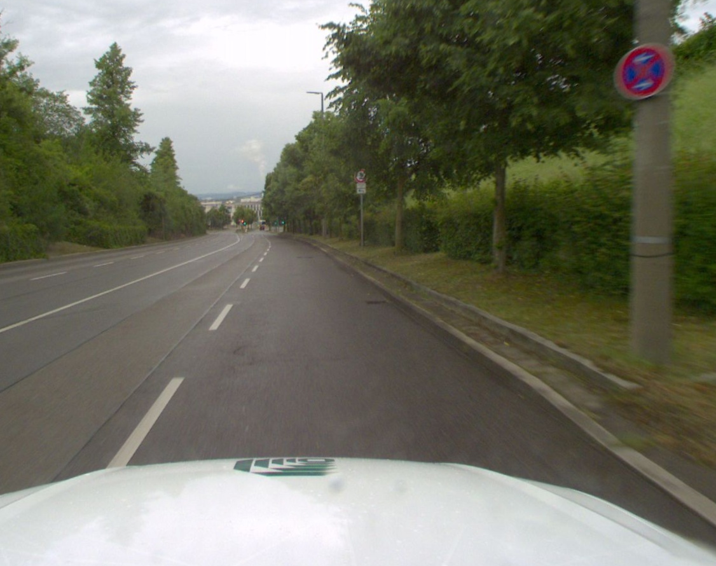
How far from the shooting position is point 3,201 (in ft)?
74.3

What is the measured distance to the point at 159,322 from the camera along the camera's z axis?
9.74 meters

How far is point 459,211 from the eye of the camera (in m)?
15.3

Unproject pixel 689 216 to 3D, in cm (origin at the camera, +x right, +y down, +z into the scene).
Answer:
(328, -70, 672)

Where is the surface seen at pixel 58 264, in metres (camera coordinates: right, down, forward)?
(-12.02, -0.68, 23.22)

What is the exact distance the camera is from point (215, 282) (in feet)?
53.6

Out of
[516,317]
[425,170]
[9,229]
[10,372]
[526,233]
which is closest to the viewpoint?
[10,372]

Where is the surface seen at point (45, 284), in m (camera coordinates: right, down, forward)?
(-8.40, 0.05, 15.54)

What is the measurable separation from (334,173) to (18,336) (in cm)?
2132

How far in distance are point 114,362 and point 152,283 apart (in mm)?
9786

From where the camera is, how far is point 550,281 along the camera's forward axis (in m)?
9.98

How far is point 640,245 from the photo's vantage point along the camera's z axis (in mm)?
7885

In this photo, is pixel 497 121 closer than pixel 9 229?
Yes

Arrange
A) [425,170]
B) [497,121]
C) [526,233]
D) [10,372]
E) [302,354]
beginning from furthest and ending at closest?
[425,170]
[526,233]
[497,121]
[302,354]
[10,372]

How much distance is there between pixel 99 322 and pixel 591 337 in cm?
702

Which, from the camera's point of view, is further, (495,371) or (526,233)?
(526,233)

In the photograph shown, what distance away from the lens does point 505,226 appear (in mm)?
11273

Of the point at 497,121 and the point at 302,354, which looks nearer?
the point at 302,354

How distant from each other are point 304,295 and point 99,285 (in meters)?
5.89

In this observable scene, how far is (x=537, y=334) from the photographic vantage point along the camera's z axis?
7021 mm

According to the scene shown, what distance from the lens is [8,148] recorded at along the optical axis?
2991 cm

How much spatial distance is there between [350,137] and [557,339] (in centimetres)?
1375

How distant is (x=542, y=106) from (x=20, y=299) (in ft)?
35.4
